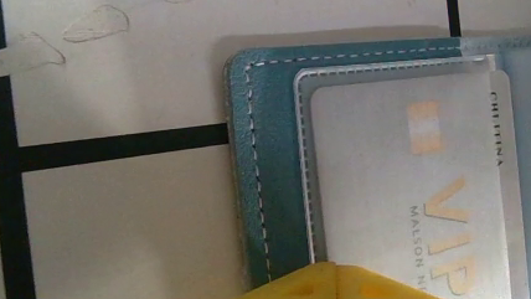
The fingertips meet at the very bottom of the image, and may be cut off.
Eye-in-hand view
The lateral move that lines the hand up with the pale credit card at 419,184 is 19 mm right.
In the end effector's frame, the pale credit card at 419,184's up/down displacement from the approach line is 11 mm up.
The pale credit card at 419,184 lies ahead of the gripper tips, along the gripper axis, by 20 mm.
